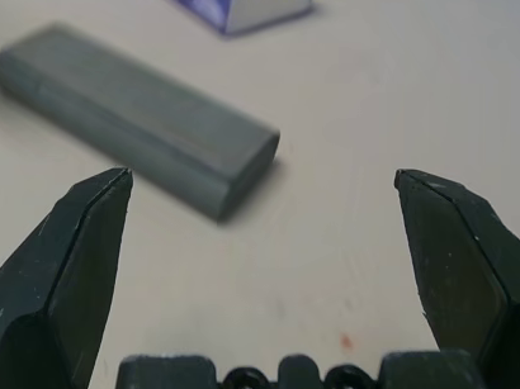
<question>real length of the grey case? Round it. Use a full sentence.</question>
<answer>The true length of the grey case, not its pixel size, is 0.16 meters.</answer>
